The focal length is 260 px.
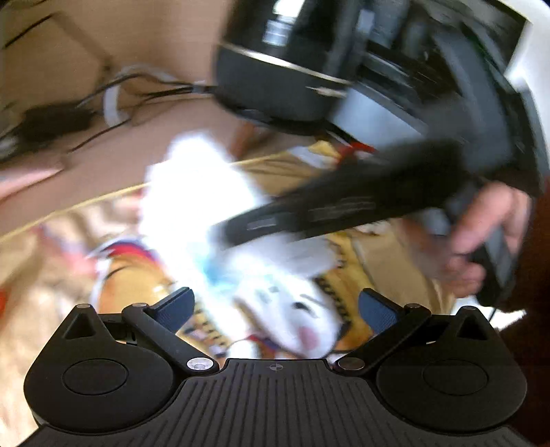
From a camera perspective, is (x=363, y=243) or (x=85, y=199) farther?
(x=363, y=243)

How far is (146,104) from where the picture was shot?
1.086 feet

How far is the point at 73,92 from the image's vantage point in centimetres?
23.9

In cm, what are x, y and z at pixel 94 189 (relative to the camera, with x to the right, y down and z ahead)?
(-17.4, -3.6, 20.2)

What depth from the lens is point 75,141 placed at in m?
0.23

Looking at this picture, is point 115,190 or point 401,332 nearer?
point 401,332

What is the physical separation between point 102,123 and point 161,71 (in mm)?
126

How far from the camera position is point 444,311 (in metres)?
0.27

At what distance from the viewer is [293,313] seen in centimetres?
19.9

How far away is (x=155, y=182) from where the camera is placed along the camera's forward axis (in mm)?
239

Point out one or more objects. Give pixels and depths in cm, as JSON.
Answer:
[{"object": "white plush toy", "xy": [303, 319], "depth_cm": 19.8}]

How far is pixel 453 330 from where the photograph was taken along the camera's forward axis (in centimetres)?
6.3

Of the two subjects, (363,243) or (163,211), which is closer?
(163,211)

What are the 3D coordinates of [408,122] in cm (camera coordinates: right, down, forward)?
(22.9, -18.0, 37.6)

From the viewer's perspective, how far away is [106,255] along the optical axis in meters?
0.17

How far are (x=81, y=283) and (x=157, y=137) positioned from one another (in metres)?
0.21

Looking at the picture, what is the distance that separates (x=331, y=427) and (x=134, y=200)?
23.5cm

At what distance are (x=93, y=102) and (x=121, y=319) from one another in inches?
13.19
